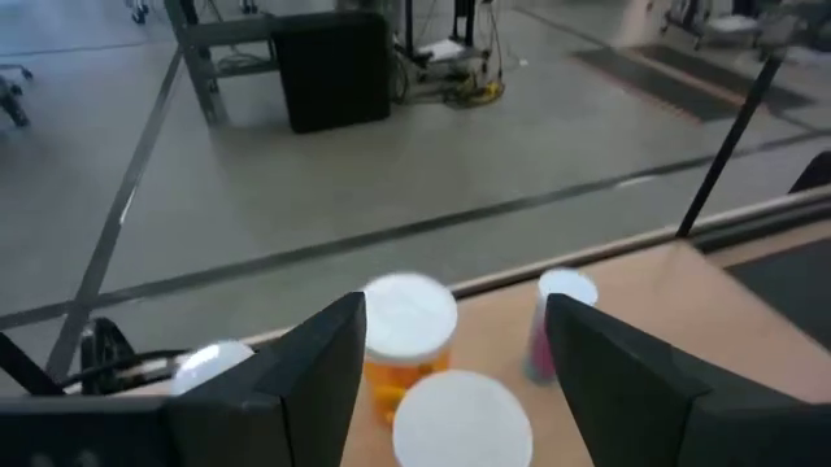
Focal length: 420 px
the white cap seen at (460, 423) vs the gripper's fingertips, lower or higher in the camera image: lower
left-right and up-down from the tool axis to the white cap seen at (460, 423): right: 3 millimetres, down: 50 millimetres
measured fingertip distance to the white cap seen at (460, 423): 51 millimetres
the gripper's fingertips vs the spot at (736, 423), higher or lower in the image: higher
